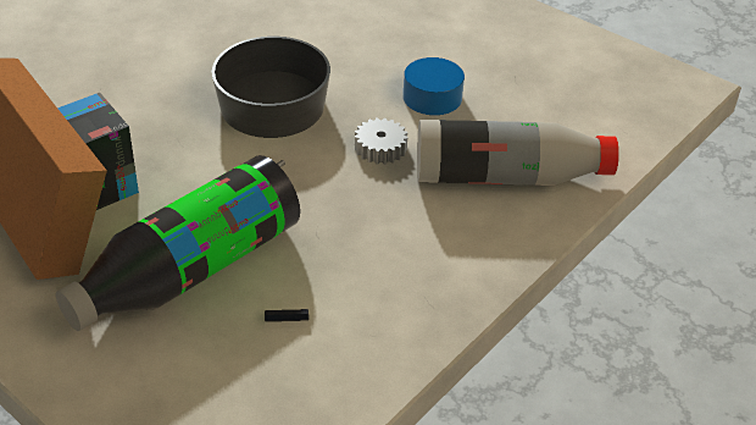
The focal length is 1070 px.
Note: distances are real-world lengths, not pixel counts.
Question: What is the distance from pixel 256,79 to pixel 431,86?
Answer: 15 cm.

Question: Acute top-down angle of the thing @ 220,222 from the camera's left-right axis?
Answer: 44 deg.

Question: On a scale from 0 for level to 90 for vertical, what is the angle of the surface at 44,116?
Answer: 22 deg.

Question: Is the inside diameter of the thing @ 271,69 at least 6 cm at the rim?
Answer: Yes.

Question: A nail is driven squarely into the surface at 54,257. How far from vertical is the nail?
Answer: 90 deg.

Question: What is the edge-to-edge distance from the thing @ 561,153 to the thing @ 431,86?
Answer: 5 cm.

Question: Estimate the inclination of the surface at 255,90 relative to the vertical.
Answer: 90 deg.

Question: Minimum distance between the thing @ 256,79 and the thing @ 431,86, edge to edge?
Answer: 6 cm.

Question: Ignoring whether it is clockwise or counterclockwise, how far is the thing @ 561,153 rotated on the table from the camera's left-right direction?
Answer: 0 deg.

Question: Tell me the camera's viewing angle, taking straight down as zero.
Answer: 47 deg.

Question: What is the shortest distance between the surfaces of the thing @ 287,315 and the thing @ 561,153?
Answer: 15 cm.

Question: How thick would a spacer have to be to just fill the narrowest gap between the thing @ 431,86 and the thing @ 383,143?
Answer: 4 cm.

